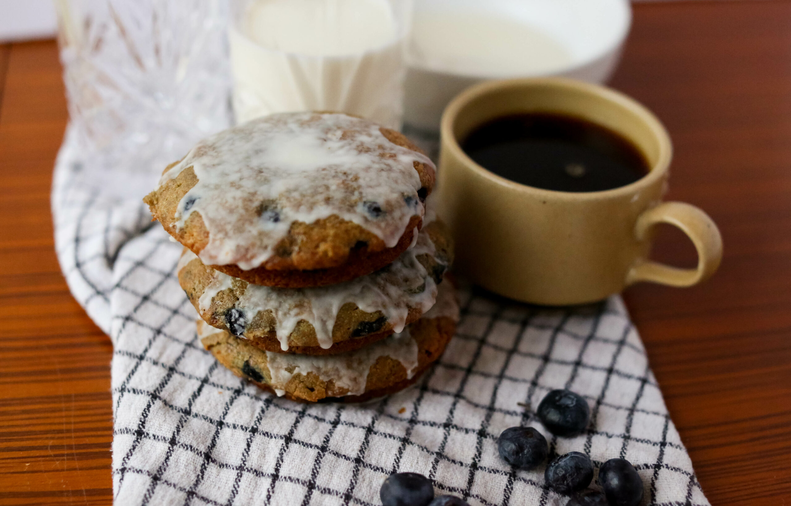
Prompt: How far would I have to move to get from the tan mug rim @ (561, 85) to the ceramic coffee mug @ (563, 220) in a straight line, in centimetres?
Response: 7.6 centimeters

Prompt: Give the true size of the glazed cookie @ (296, 198) along its longest axis. (Unit: centimetres)
Response: 8.8 centimeters

Prompt: Length of the black coffee in mug @ (555, 152), in centimetres?
Response: 7.3 centimeters

Prompt: What's the distance to the ceramic coffee mug @ (563, 220) from the camera position, in centimetres?
Response: 36.6 centimeters

